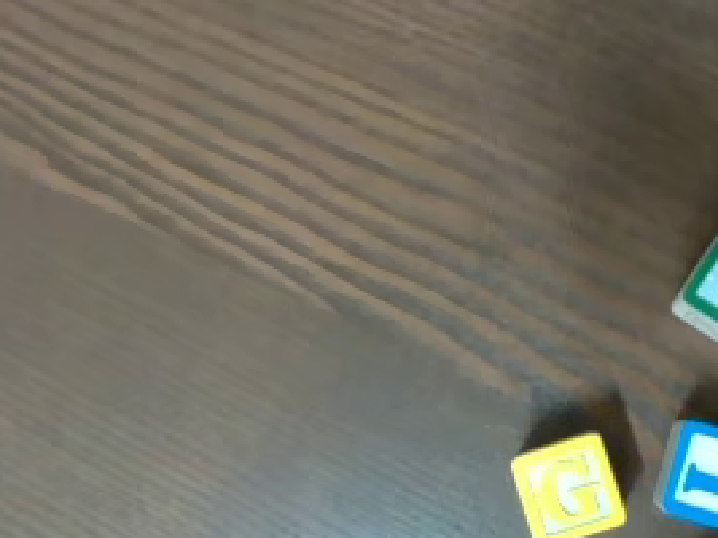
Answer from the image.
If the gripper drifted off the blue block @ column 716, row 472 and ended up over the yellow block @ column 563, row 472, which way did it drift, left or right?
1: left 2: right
1
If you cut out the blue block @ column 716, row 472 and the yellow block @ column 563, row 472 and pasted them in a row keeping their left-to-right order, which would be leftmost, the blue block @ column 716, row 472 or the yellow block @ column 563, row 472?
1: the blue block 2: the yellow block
2
